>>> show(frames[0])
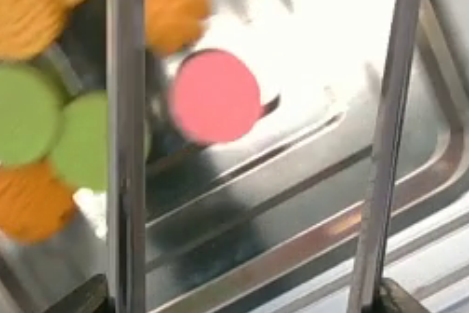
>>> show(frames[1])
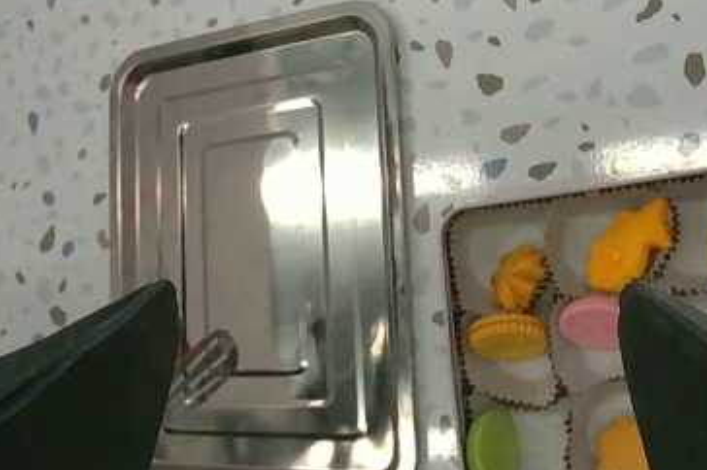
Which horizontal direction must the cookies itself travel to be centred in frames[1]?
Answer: left
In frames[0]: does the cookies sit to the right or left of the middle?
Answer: left
